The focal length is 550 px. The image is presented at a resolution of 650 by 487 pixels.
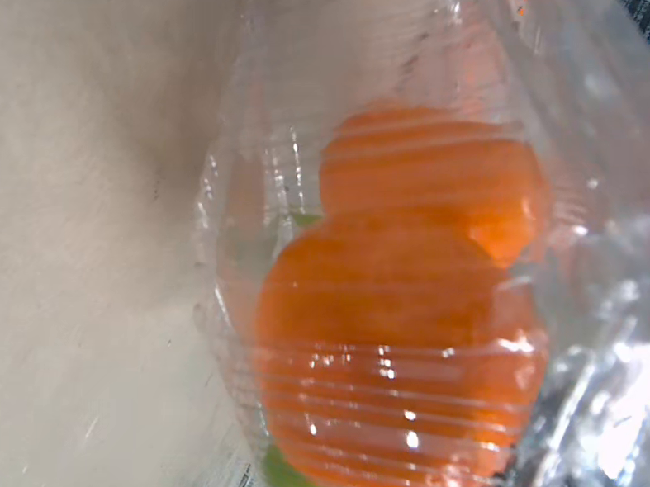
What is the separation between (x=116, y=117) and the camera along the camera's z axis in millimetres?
111

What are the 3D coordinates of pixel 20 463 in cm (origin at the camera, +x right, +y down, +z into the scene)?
(-8.0, 5.4, 13.4)

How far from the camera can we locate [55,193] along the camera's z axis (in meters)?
0.102

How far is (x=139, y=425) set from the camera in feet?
0.700

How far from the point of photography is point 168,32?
0.116 meters

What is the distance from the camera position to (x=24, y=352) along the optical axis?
11.5 cm

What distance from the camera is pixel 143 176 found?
0.132 metres

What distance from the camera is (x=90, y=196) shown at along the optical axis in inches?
4.48

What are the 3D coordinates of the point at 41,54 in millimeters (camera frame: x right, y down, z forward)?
(-46, -29, 84)

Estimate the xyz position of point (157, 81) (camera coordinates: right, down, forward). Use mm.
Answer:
(-38, -34, 120)

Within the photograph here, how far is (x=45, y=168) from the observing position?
0.096 meters

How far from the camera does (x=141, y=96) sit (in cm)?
11.7
